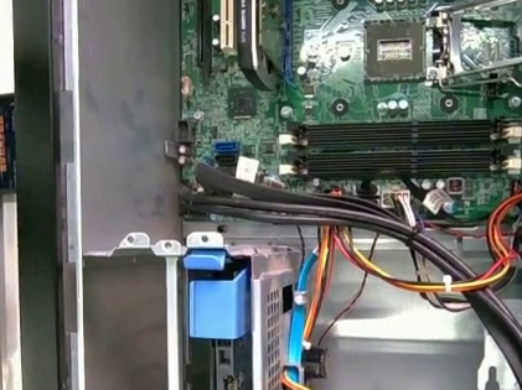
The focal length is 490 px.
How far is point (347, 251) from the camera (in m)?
0.288
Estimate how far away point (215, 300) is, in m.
0.219
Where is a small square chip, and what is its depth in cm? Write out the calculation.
Position in the image: (393, 43)
Opposite edges: (366, 51), (424, 51)
Size in pixels = 424 - 366 = 58 px
Actual size ≈ 4.0 cm
Depth = focal length * actual size / size in pixels = 490 * 4.0 / 58 = 33.8 cm
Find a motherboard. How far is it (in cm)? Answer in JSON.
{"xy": [366, 78], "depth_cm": 34.2}
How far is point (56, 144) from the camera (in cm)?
21.4
